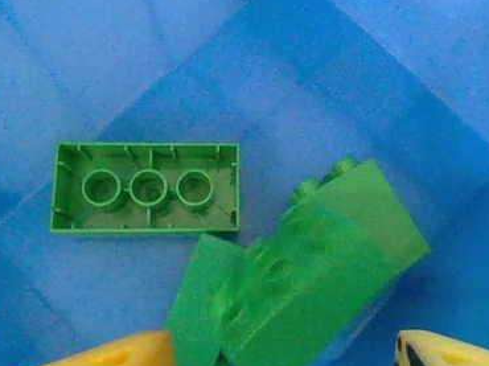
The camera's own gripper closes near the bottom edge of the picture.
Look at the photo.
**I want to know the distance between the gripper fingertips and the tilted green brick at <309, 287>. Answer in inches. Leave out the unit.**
1.6

